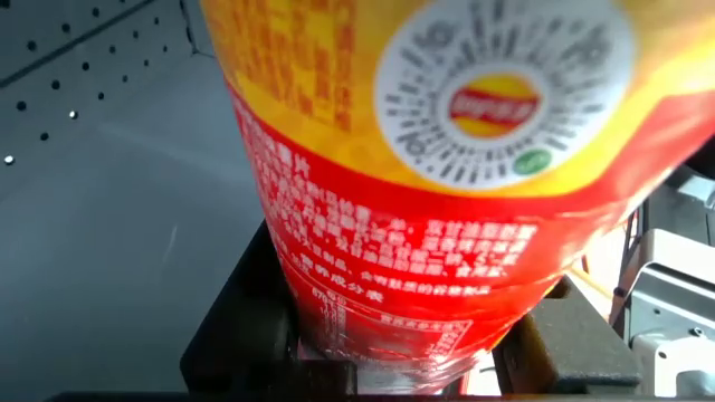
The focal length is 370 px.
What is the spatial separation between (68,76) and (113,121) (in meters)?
0.040

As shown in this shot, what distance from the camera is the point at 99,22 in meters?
0.194

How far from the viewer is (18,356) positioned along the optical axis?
0.501 ft

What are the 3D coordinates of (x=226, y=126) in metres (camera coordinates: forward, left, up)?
(0.255, 0.093, 0.055)

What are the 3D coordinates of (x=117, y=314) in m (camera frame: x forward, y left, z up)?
(0.169, 0.113, -0.051)

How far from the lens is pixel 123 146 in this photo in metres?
0.224

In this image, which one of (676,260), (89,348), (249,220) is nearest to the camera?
(89,348)

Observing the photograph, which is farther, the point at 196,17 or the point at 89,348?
the point at 196,17

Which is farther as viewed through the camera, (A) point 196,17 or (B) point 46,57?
(A) point 196,17

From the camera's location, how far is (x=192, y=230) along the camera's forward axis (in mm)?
203

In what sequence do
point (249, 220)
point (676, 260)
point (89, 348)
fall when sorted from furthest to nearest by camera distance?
point (676, 260), point (249, 220), point (89, 348)

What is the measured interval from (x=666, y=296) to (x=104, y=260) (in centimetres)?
50.1

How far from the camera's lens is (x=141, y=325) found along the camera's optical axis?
0.168 meters

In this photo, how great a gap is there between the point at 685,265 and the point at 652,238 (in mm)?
40

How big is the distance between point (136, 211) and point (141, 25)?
114 millimetres

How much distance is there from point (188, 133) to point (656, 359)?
0.441 metres

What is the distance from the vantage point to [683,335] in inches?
14.15

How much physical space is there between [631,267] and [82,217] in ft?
1.657

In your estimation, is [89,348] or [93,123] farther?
[93,123]

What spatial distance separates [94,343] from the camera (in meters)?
0.161

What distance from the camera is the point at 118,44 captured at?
0.687 ft

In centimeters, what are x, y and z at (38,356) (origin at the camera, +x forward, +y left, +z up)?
(15.4, 13.7, -6.5)

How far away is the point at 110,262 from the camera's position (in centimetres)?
18.3
